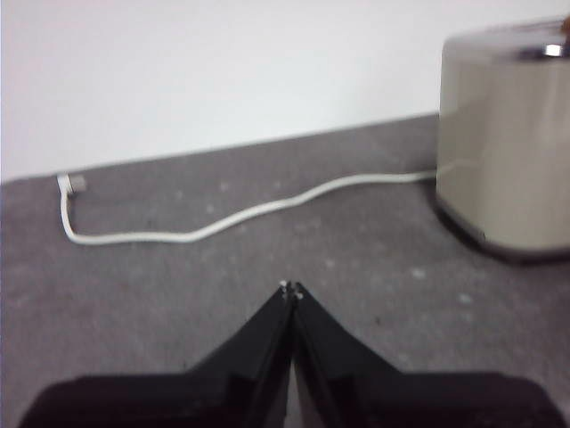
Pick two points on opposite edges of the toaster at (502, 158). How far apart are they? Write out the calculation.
Real span ≈ 19.0 cm
Endpoints: (502, 27), (502, 255)
Span in the image = 255 − 27 = 228 px
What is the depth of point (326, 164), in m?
0.603
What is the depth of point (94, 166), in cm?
71.5
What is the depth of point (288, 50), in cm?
69.1
